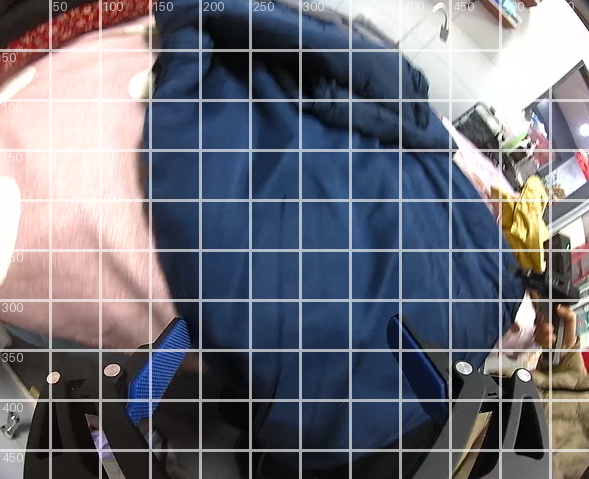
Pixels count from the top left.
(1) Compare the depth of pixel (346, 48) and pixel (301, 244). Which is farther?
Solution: Pixel (346, 48)
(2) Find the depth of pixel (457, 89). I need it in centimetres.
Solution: Around 116.2 centimeters
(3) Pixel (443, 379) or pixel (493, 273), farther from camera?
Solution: Pixel (493, 273)
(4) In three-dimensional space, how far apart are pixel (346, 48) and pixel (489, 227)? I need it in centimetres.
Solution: Around 34.2 centimeters
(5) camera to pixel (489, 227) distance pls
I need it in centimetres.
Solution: Around 31.7 centimeters
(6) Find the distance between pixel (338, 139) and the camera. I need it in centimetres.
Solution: Around 22.5 centimeters
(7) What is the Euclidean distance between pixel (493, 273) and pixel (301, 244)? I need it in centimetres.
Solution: Around 31.1 centimeters
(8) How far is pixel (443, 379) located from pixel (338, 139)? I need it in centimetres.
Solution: Around 21.8 centimeters
